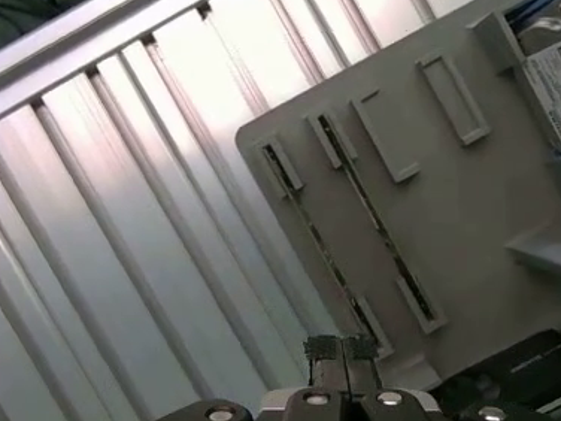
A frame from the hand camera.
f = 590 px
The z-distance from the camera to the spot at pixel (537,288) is 35.5 centimeters.
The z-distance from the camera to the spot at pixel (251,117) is 36.2 centimeters.
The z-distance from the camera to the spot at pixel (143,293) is 37.2 centimeters.
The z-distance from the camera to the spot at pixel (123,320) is 37.4 centimeters.
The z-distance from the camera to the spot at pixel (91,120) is 36.7 centimeters.
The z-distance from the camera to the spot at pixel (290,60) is 36.0 centimeters.
